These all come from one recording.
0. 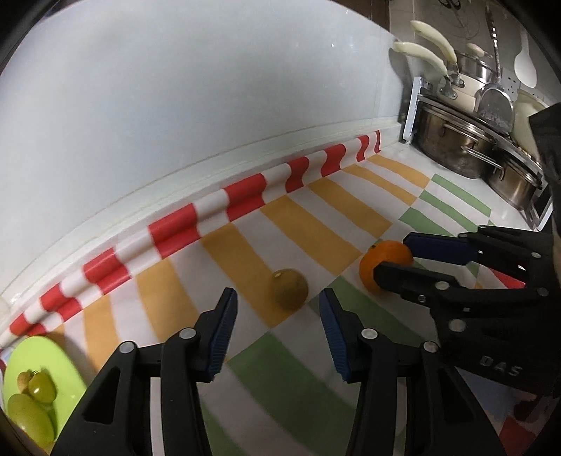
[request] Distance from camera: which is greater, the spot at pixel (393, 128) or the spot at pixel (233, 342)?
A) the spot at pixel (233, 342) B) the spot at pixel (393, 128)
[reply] B
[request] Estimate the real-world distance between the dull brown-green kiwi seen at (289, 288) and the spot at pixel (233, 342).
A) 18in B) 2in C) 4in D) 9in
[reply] B
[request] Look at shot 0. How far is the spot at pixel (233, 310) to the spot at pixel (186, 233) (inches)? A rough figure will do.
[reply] 4in
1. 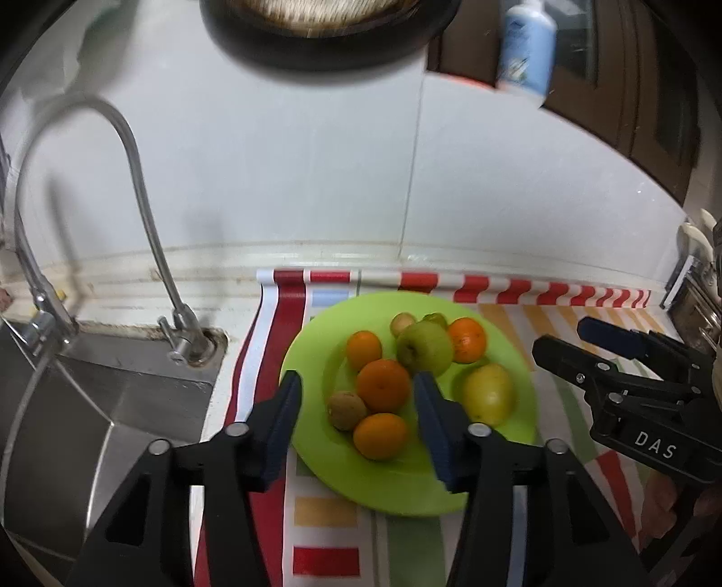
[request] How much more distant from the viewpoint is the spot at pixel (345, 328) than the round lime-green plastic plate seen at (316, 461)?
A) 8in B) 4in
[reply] B
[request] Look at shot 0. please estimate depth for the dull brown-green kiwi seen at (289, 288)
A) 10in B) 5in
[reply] B
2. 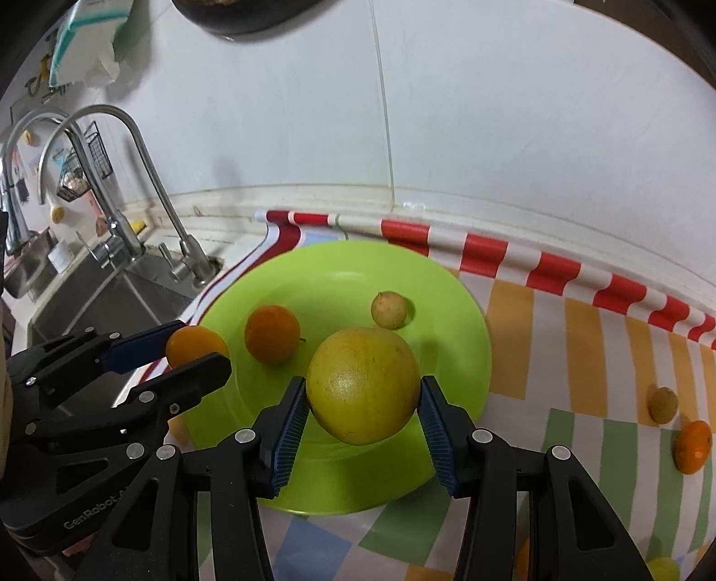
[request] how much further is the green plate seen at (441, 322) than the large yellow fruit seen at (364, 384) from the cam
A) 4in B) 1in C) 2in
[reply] A
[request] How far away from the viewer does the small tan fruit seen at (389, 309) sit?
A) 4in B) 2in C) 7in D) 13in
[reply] C
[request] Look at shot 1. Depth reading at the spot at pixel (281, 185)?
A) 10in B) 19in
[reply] A
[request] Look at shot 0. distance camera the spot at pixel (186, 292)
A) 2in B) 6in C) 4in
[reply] B
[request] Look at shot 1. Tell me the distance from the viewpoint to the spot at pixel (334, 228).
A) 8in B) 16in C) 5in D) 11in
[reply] D
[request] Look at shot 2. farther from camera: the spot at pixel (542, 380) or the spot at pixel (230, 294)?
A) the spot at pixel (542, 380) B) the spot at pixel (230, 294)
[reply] B
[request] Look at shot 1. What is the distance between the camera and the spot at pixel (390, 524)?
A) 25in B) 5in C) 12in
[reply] B
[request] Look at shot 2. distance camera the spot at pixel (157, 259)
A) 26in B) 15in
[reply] B
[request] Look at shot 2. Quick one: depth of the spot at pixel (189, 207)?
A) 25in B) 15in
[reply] B
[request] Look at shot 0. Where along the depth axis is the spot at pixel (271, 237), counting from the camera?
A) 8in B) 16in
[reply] A
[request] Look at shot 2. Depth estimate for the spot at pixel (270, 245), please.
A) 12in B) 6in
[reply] A
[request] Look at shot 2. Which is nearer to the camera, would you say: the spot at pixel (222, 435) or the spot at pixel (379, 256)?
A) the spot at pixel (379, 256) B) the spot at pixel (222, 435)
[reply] B
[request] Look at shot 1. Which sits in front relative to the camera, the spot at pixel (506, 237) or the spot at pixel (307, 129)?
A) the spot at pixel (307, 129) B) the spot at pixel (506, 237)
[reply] A
